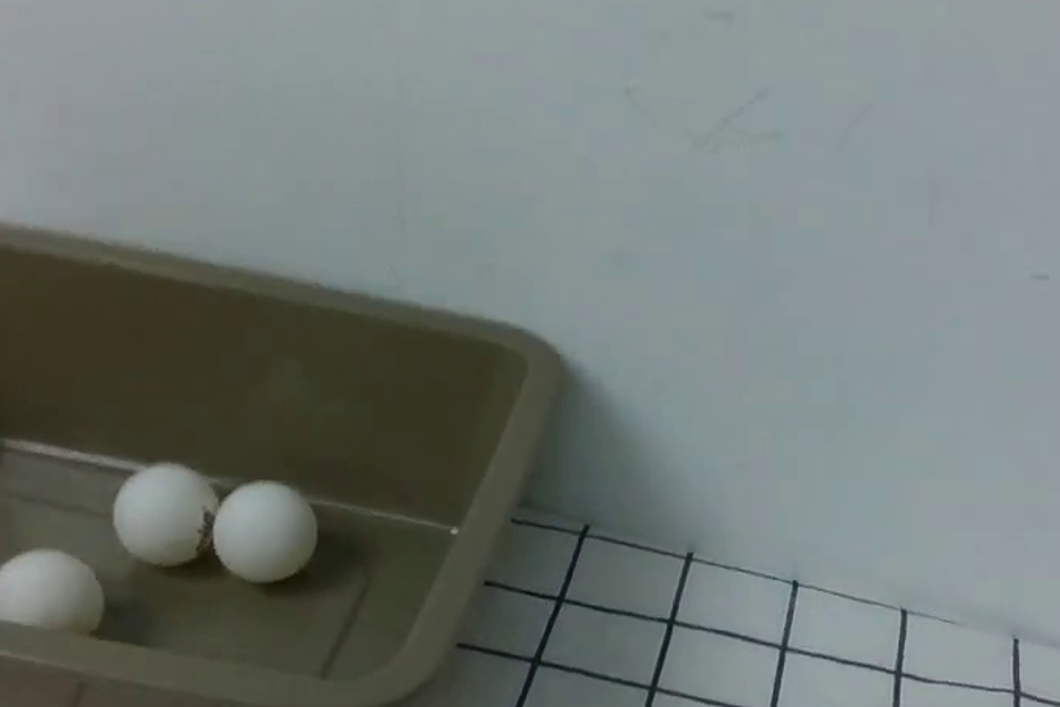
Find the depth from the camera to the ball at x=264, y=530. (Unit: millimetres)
approximately 548 millimetres
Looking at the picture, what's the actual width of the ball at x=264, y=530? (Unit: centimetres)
approximately 4 centimetres
